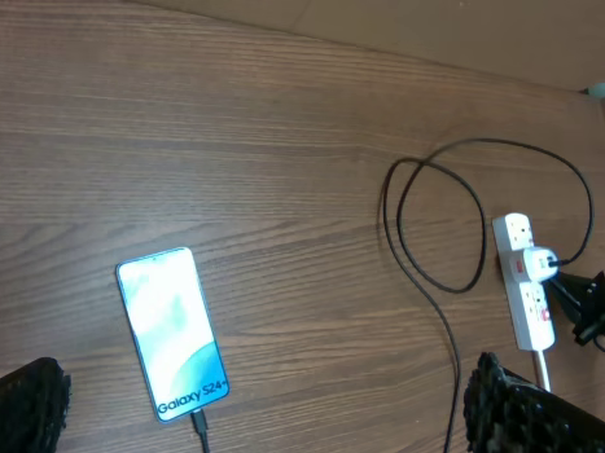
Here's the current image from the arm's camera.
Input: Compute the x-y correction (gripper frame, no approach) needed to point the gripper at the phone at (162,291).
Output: 11.1 centimetres to the left / 16.4 centimetres down
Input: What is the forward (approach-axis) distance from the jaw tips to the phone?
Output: about 27.9 centimetres
